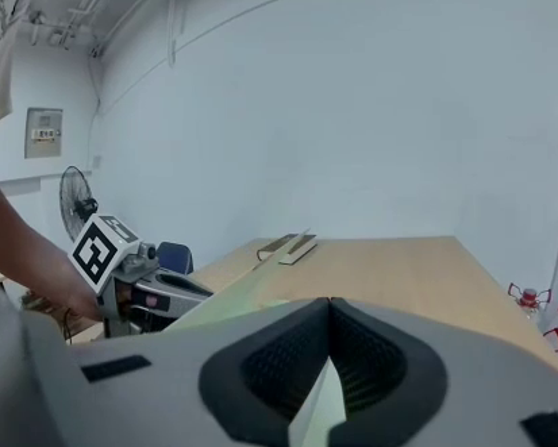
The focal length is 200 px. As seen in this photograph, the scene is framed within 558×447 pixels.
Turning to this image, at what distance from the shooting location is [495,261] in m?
0.597

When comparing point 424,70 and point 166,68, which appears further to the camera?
point 166,68

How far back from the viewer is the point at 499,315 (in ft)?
0.793

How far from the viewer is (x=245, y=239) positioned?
1232 mm

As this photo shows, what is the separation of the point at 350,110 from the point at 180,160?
1169mm

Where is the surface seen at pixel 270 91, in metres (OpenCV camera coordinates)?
(-0.071, -0.680, 0.947)

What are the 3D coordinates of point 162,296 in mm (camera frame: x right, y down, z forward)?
(-139, 86, 233)

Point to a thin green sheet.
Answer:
[314, 415]

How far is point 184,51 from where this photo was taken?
47.32 inches

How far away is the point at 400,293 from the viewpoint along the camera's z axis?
43.5 cm

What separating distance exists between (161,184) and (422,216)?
175.6 cm

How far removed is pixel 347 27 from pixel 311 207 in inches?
36.22

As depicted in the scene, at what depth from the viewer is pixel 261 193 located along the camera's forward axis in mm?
1104

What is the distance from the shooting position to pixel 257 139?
3.423ft

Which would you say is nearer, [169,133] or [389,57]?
[389,57]

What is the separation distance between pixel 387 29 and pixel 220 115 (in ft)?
3.304

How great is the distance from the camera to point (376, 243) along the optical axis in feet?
2.604

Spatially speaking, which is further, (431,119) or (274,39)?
(274,39)
